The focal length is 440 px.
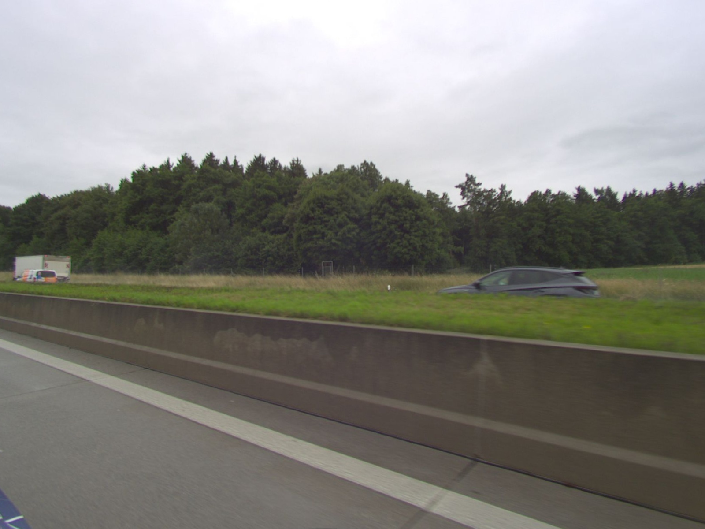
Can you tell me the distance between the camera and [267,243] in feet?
185

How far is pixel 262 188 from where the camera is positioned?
2562 inches

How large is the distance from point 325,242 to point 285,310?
35.0 metres

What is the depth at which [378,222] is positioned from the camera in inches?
1626

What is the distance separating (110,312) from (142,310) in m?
0.93

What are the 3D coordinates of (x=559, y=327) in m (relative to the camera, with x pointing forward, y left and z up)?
(3.65, -1.66, -0.49)

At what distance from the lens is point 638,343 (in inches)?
124

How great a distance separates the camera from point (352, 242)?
137ft

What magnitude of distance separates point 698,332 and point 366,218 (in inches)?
1555

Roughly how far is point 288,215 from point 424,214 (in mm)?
26955

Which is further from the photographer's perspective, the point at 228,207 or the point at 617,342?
the point at 228,207

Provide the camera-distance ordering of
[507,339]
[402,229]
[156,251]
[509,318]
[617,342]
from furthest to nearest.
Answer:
1. [156,251]
2. [402,229]
3. [509,318]
4. [507,339]
5. [617,342]

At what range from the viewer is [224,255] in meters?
61.3

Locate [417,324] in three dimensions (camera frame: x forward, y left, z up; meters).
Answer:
(4.17, -0.60, -0.55)

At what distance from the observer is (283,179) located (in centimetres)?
6831

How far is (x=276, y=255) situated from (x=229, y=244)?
1015 centimetres

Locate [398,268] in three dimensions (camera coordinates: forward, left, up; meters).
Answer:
(43.11, -4.44, -0.39)

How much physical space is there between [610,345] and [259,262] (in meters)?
53.5

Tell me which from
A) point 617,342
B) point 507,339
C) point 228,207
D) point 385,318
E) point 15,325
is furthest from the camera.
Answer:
point 228,207

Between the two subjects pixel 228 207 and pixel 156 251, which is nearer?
pixel 156 251

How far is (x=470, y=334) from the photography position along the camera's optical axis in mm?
3823

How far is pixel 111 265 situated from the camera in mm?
76493

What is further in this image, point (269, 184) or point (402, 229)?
point (269, 184)
